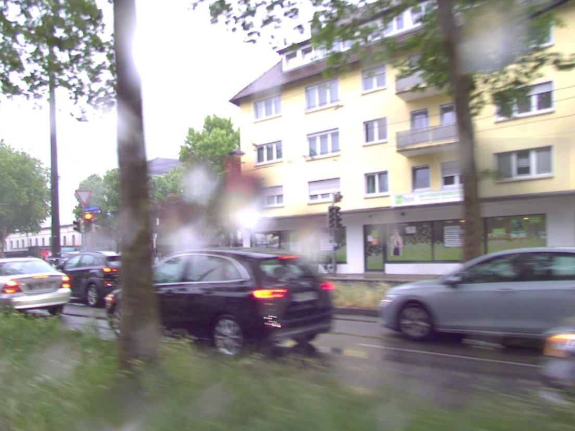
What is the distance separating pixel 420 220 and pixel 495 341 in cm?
1909

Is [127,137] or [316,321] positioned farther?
[316,321]

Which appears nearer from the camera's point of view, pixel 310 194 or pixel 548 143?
pixel 548 143

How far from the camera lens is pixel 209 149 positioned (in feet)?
139

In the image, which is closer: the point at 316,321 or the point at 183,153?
the point at 316,321

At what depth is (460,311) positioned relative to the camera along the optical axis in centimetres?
767

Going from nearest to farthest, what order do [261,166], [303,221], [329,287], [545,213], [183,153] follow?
[329,287] → [545,213] → [303,221] → [261,166] → [183,153]

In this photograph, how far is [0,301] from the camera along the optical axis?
1089cm

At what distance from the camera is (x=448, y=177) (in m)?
25.5

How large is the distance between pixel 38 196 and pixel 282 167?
5769 centimetres

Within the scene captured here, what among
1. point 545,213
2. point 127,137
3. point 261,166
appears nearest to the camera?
point 127,137

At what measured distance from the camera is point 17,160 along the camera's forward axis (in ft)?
248

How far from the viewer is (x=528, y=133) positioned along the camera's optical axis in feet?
76.1

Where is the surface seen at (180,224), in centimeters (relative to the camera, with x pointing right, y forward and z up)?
(-1596, 7701, -127)

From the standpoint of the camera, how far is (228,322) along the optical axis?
275 inches

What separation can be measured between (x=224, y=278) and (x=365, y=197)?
21.9 m

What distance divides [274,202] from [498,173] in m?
13.6

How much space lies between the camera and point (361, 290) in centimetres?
1173

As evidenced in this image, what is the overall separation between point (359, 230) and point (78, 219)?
52.0 meters

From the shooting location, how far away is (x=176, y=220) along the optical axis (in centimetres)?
7677

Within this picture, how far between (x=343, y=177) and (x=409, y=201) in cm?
501

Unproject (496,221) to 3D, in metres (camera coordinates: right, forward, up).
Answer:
(11.43, 28.77, -0.35)

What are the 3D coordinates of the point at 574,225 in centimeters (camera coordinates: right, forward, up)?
(1185, 2186, -43)
